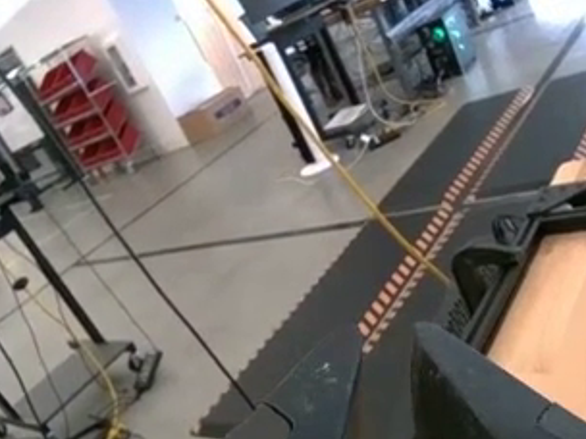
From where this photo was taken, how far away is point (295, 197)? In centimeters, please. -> Roughly 386 cm from the viewpoint.
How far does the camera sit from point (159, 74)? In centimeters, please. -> Its depth is about 580 cm.
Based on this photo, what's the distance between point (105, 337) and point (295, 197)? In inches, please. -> ~55 in
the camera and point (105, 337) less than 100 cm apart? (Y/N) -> N
